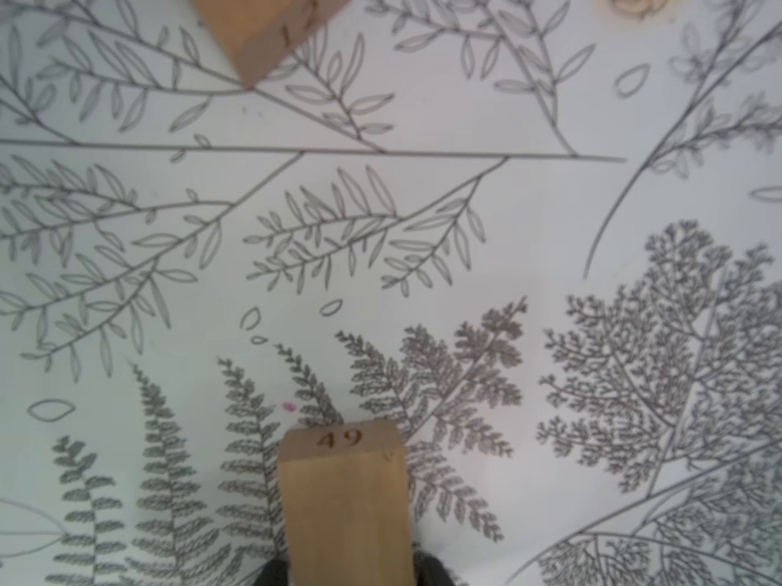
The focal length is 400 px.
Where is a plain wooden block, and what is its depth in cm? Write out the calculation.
Location: (342, 465)
Edges: (292, 572), (412, 562)
Apparent size = sqrt((412 - 292)^2 + (572 - 562)^2) = 120 px
Physical size ≈ 2.7 cm
Depth = focal length * physical size / apparent size = 400 * 2.7 / 120 = 9.0 cm
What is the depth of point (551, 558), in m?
0.100
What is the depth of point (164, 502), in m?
0.090
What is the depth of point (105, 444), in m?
0.087
